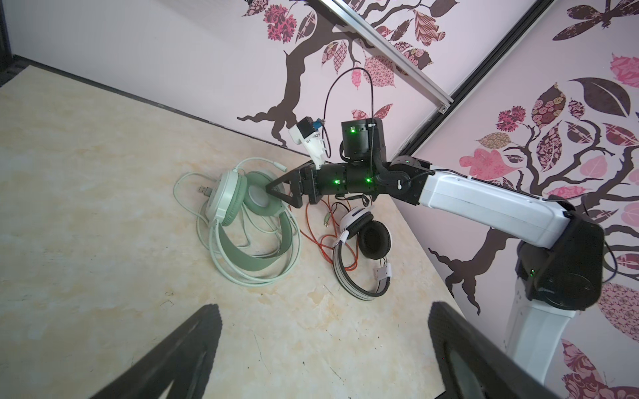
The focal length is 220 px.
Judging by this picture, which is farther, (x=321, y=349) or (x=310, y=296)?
(x=310, y=296)

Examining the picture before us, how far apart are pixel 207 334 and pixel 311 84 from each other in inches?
28.93

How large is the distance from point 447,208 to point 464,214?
26mm

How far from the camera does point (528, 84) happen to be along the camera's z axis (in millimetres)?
738

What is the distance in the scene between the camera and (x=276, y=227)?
0.53 meters

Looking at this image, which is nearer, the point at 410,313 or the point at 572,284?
the point at 572,284

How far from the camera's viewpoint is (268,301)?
40.4 centimetres

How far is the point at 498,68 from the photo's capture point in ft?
2.69

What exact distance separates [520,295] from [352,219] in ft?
1.12

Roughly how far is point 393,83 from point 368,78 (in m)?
0.11

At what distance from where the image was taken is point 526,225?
1.038 ft

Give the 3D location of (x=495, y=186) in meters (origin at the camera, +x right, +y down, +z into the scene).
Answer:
(0.264, -0.004, 0.342)

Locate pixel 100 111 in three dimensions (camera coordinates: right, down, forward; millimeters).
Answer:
(-471, -153, 470)

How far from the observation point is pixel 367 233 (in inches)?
24.82

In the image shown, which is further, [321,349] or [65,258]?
[321,349]

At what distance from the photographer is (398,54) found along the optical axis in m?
0.70

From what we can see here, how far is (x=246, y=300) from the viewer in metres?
0.38

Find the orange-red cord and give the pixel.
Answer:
[311, 238]
